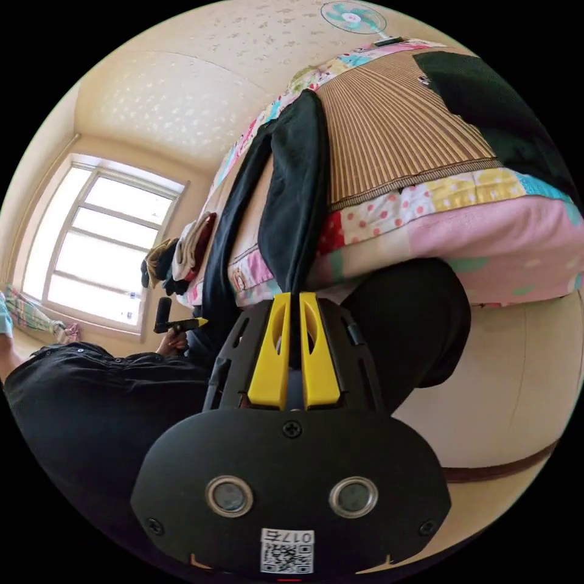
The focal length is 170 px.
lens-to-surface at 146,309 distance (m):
1.47
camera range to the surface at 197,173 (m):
1.68
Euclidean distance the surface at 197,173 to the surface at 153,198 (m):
0.66
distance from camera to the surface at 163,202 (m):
1.64
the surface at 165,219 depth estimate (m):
1.65
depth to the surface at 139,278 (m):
1.47
